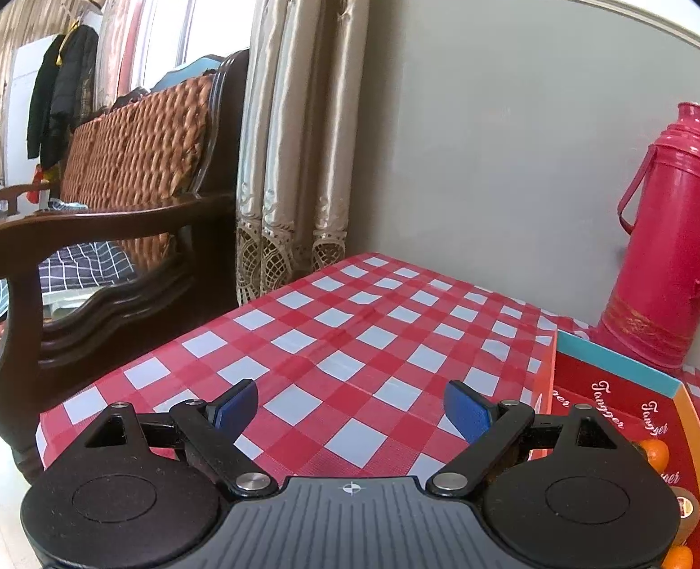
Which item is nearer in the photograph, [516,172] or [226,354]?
[226,354]

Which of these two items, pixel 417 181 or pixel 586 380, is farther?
pixel 417 181

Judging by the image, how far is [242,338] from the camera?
307mm

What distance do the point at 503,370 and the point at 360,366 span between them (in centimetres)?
14.6

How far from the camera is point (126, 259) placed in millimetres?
704

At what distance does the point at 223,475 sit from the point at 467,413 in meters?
0.091

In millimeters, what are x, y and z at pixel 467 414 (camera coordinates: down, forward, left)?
(48, 115, -44)

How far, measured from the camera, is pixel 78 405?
0.186 meters

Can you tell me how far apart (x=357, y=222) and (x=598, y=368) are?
1.634ft

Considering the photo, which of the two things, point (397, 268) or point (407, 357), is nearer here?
point (407, 357)

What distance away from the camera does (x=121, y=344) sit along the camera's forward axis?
0.520 meters

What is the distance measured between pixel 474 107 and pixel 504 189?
0.144 m

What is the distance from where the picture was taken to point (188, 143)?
61.2 cm

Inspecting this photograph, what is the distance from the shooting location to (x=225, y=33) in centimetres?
83.9

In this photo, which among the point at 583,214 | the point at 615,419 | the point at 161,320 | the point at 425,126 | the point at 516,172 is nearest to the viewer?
the point at 615,419

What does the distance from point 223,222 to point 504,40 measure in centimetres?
62.3

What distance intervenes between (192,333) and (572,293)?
53.7cm

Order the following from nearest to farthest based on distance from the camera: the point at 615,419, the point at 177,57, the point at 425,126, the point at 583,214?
the point at 615,419 → the point at 583,214 → the point at 425,126 → the point at 177,57

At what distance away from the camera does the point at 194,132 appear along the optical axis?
0.607m

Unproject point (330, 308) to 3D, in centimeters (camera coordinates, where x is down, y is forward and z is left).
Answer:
(2.7, 38.2, 2.3)

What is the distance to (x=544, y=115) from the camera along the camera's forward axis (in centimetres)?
40.9

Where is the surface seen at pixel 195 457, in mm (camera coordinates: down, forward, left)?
(42, 68, 38)

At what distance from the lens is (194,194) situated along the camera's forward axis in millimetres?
611
